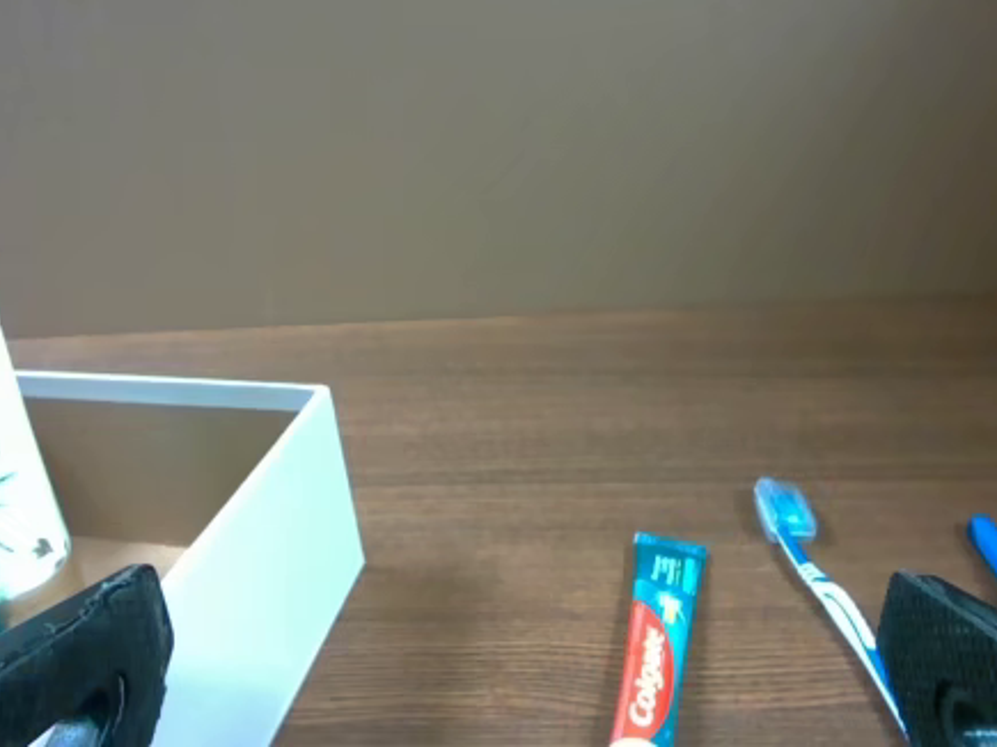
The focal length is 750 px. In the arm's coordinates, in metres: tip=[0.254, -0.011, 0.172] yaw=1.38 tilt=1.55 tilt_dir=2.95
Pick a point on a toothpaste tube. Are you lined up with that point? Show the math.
Toothpaste tube: at (656, 638)
Spot straight below the gripper: below the picture
Gap right in the picture ~ 0.037 m
Gap up in the picture ~ 0.146 m
Picture right, in the arm's axes = (cos(yaw), sin(yaw)) = (cos(1.38), sin(1.38)) = (0.190, 0.982)
Picture up, in the arm's axes = (-sin(yaw), cos(yaw)) = (-0.982, 0.190)
Move = gap right * picture right + gap up * picture up = 0.037 * (0.190, 0.982) + 0.146 * (-0.982, 0.190) = (-0.136, 0.064) m
New position = tip + move = (0.254, -0.011) + (-0.136, 0.064) = (0.118, 0.053) m
Distance to move = sqrt((-0.136)**2 + 0.064**2) = 0.150 m
Lined up (within 0.02 m)? 0.150 >= 0.02, so no
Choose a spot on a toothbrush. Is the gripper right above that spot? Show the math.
Toothbrush: at (828, 576)
Spot straight below the gripper: below the picture
Gap right in the picture ~ 0.124 m
Gap up in the picture ~ 0.195 m
Picture right, in the arm's axes = (cos(yaw), sin(yaw)) = (cos(1.38), sin(1.38)) = (0.190, 0.982)
Picture up, in the arm's axes = (-sin(yaw), cos(yaw)) = (-0.982, 0.190)
Move = gap right * picture right + gap up * picture up = 0.124 * (0.190, 0.982) + 0.195 * (-0.982, 0.190) = (-0.168, 0.159) m
New position = tip + move = (0.254, -0.011) + (-0.168, 0.159) = (0.086, 0.148) m
Distance to move = sqrt((-0.168)**2 + 0.159**2) = 0.231 m
Lined up (within 0.02 m)? 0.231 >= 0.02, so no
